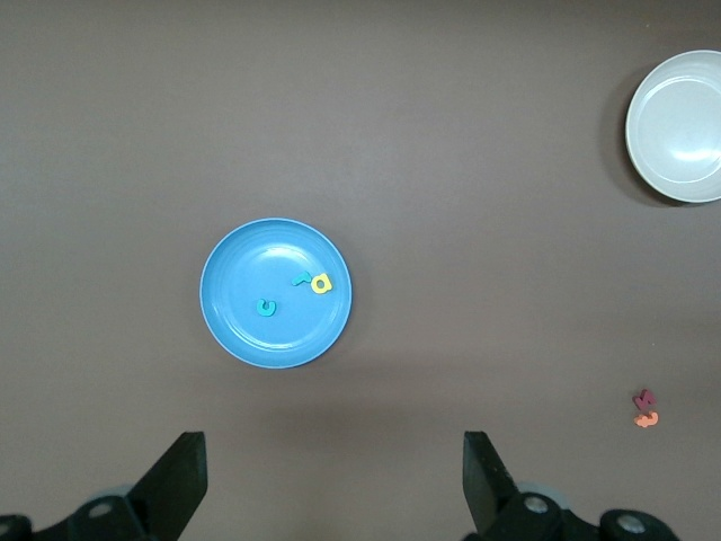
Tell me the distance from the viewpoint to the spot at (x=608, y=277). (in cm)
60.3cm, roughly.

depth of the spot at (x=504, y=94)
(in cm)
Roughly 58.5cm from the viewpoint.

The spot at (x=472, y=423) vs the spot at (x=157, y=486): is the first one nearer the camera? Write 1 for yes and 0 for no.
0

